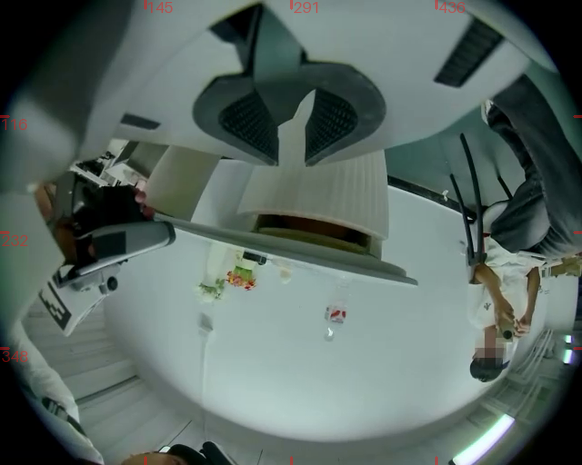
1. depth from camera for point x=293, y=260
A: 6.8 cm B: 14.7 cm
B
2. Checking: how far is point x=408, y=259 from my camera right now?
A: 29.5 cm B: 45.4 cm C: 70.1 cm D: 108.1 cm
C
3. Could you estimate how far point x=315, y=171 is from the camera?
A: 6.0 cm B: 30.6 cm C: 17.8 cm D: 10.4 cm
C
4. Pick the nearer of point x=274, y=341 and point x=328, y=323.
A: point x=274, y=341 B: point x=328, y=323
B
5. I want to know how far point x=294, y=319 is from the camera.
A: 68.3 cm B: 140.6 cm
A
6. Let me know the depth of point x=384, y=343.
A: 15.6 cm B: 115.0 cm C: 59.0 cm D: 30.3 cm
C
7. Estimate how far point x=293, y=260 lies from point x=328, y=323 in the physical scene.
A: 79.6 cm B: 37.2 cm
B
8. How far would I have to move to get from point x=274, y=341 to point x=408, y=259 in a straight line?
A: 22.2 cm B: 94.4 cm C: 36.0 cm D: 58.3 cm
B
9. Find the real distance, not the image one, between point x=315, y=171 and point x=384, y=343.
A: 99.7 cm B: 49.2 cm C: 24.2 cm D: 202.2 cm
A
